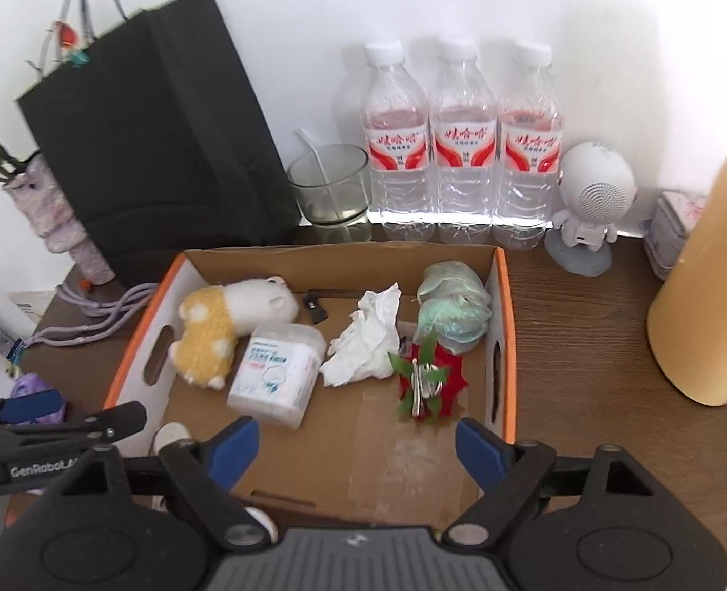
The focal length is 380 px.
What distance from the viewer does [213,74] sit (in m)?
0.284

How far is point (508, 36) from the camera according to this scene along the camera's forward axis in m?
0.265

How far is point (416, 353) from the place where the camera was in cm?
30.3

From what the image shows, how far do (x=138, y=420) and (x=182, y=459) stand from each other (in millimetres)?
148

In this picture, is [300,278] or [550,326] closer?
[550,326]

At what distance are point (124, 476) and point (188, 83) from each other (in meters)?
0.298

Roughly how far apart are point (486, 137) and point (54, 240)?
1.826 feet

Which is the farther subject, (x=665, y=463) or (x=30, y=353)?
(x=30, y=353)

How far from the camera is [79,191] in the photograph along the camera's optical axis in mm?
349

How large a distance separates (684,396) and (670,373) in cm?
2.9

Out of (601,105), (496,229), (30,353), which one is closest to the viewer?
(601,105)

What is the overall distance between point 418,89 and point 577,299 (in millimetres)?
254

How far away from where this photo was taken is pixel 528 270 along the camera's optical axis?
382 mm

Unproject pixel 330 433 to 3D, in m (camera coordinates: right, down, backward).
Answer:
(-0.027, 0.113, -0.301)

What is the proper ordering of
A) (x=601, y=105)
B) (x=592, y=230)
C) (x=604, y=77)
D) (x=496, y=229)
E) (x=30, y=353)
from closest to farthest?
(x=604, y=77) → (x=601, y=105) → (x=592, y=230) → (x=496, y=229) → (x=30, y=353)

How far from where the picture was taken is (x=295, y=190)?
0.362 metres

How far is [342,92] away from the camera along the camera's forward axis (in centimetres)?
34.6

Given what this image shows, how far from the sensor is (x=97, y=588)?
0.032 metres

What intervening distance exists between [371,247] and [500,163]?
0.147 m

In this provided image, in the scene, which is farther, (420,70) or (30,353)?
(30,353)

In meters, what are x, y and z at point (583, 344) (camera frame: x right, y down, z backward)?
(0.207, 0.042, -0.314)

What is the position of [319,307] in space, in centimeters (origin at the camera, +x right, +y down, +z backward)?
(-4.3, 1.1, -37.9)

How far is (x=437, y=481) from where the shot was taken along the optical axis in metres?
0.261
